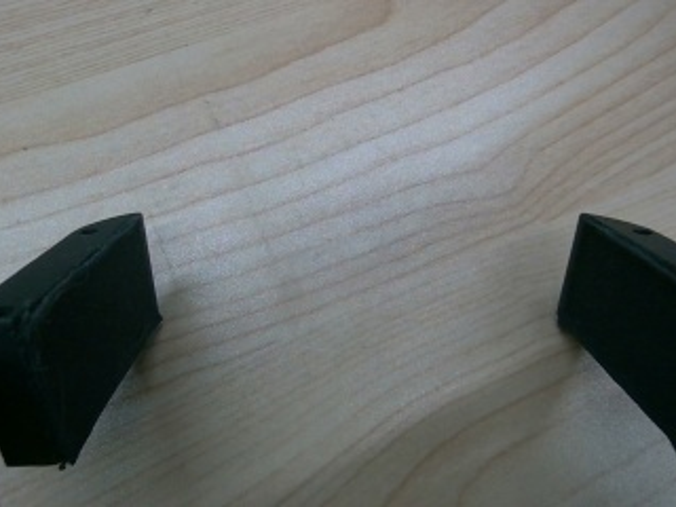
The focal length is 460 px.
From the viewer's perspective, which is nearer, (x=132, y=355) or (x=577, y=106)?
(x=132, y=355)

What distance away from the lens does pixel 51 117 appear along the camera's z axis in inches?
4.58

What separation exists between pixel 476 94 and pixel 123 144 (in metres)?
0.094

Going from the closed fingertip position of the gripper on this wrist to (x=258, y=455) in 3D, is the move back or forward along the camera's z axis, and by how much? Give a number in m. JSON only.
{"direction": "back", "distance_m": 0.018}

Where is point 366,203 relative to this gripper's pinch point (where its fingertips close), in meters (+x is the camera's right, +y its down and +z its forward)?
(0.004, -0.007, 0.004)

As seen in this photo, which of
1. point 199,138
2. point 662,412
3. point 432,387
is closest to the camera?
point 662,412

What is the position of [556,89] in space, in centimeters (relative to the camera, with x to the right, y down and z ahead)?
(6.1, -4.6, 12.8)

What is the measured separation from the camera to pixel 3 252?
0.102m

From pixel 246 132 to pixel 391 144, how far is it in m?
0.038

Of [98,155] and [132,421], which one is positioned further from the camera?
[98,155]

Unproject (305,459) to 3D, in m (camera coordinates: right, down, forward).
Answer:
(-0.006, 0.040, 0.089)

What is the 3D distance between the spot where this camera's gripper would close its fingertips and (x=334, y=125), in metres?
0.031

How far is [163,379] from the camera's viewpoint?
9.4 centimetres

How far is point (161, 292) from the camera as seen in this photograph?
10.1cm

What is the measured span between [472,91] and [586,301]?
0.222 ft

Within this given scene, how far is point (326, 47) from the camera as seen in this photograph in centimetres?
13.0

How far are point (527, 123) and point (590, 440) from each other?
79 millimetres

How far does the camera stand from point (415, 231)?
0.359 ft

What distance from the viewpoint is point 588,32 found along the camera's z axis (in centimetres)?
13.7

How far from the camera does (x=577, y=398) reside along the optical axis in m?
0.096

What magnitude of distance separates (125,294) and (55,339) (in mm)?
17

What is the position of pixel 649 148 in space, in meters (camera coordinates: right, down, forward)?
(0.083, -0.028, 0.122)

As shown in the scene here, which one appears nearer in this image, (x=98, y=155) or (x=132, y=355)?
(x=132, y=355)

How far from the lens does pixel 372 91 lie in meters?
0.125

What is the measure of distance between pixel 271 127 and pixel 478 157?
2.12 inches

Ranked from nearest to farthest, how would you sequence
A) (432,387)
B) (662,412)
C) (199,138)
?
(662,412) < (432,387) < (199,138)

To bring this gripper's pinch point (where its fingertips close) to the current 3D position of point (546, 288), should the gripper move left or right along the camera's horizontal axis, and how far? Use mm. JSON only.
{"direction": "right", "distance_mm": 44}
